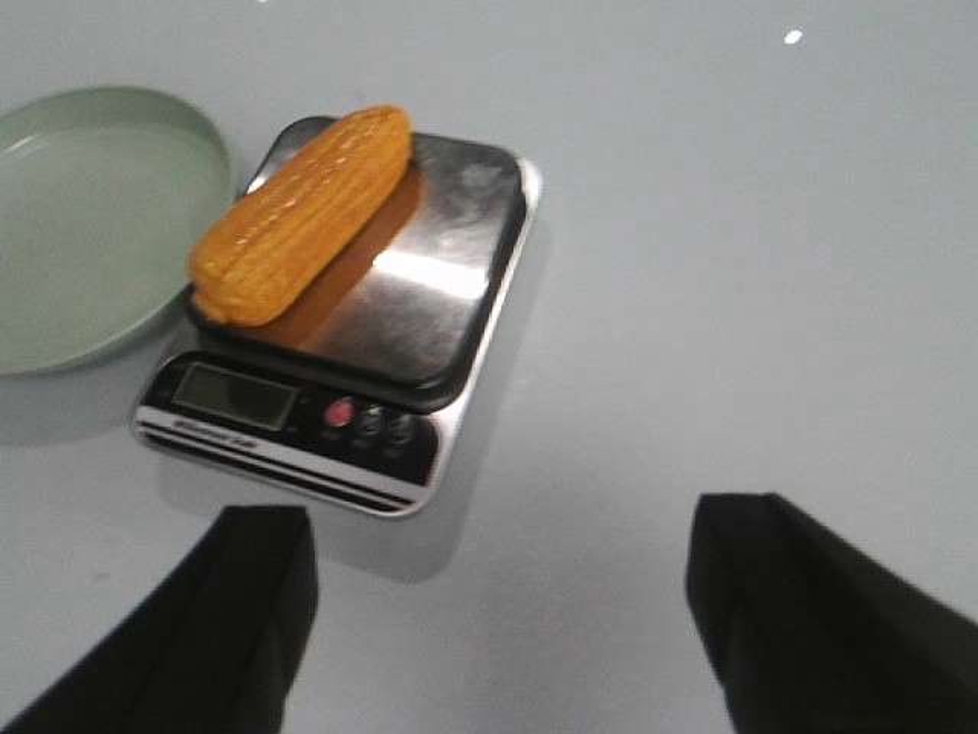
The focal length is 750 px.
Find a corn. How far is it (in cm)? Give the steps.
Pixel: (283, 230)
Opposite edges: (204, 313), (404, 113)
Span in pixels = sqrt((404 - 204)^2 + (313 - 113)^2) = 283 px
Physical span: about 13.1 cm
Distance from the camera = focal length * physical span / span in pixels = 750 * 13.1 / 283 = 34.7 cm
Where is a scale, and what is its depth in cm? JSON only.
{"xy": [333, 401], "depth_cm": 33.5}
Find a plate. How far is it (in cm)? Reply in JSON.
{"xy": [116, 176], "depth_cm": 44.3}
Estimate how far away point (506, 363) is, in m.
0.363
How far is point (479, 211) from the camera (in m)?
0.364
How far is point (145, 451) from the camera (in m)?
0.361
